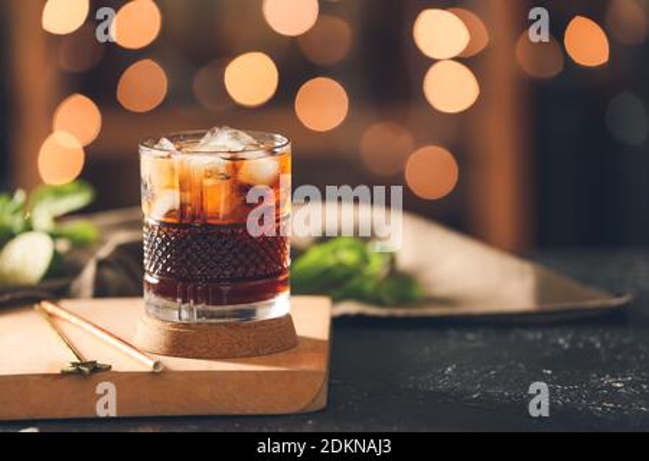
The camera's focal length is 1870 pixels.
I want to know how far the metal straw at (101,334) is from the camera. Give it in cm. ~104.8 cm
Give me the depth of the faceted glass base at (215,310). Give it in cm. ~103.3 cm
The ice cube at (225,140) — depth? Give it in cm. ~104.2 cm
